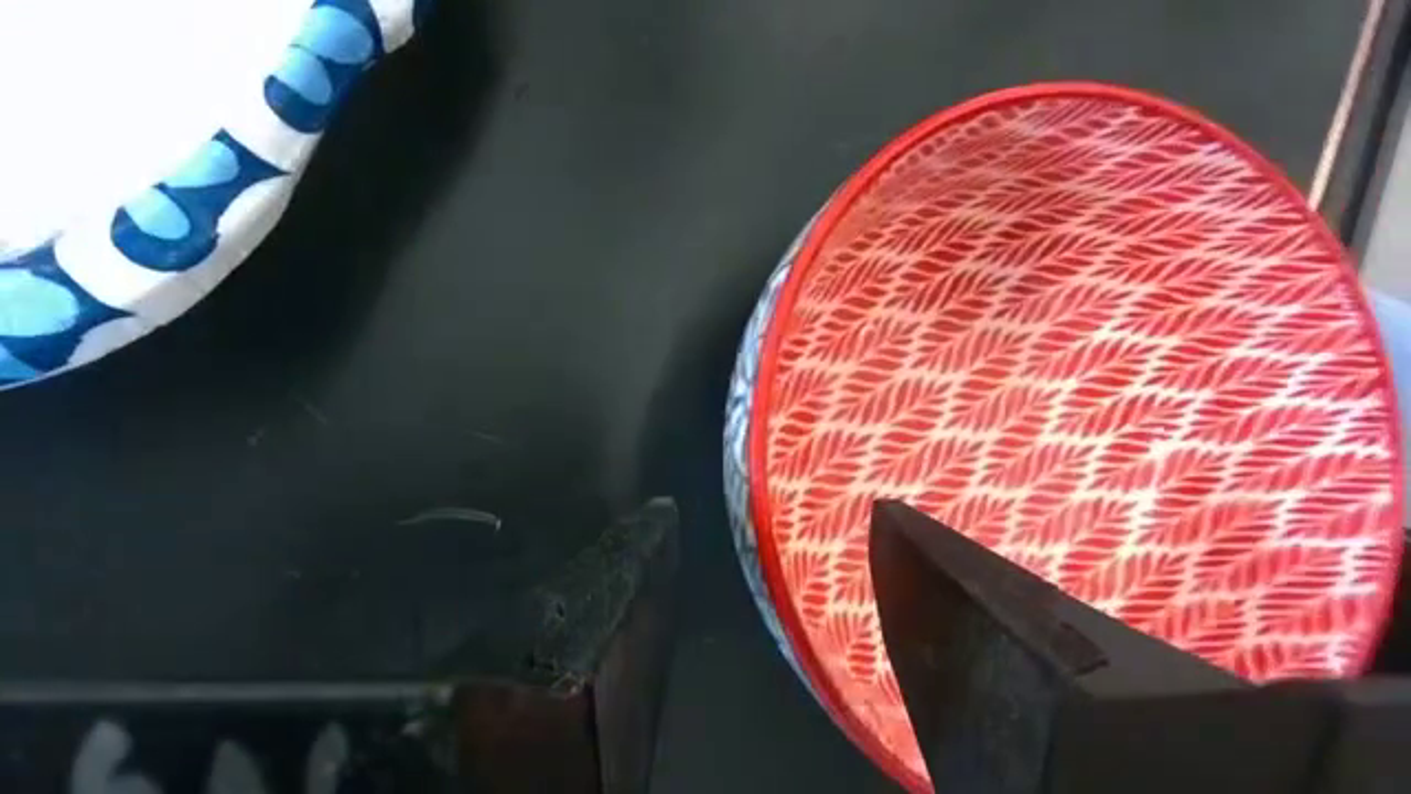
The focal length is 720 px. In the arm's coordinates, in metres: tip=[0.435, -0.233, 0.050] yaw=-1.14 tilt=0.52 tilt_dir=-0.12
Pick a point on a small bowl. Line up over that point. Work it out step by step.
Small bowl: at (100, 285)
Going straight down, the gripper lands at: (695, 510)
Gap right in the image ≈ -0.092 m
Gap up in the image ≈ 0.034 m
Image right, in the arm's axes = (cos(yaw), sin(yaw)) = (cos(-1.14), sin(-1.14)) = (0.418, -0.909)
Image up, in the arm's axes = (-sin(yaw), cos(yaw)) = (0.909, 0.418)
Move = gap right × image right + gap up × image up = -0.092 × (0.418, -0.909) + 0.034 × (0.909, 0.418) = (-0.008, 0.098) m
New position = tip + move = (0.435, -0.233) + (-0.008, 0.098) = (0.427, -0.135) m
Distance to move = √((-0.008)² + 0.098²) = 0.098 m
Already lined up (within 0.02 m)? 0.098 ≥ 0.02, so no
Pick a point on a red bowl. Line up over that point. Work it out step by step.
Red bowl: at (1074, 365)
Going straight down, the gripper lands at: (695, 510)
Gap right in the image ≈ 0.084 m
Gap up in the image ≈ 0.032 m
Image right, in the arm's axes = (cos(yaw), sin(yaw)) = (cos(-1.14), sin(-1.14)) = (0.418, -0.909)
Image up, in the arm's axes = (-sin(yaw), cos(yaw)) = (0.909, 0.418)
Move = gap right × image right + gap up × image up = 0.084 × (0.418, -0.909) + 0.032 × (0.909, 0.418) = (0.064, -0.063) m
New position = tip + move = (0.435, -0.233) + (0.064, -0.063) = (0.499, -0.296) m
Distance to move = √(0.064² + (-0.063)²) = 0.090 m
Already lined up (within 0.02 m)? 0.090 ≥ 0.02, so no
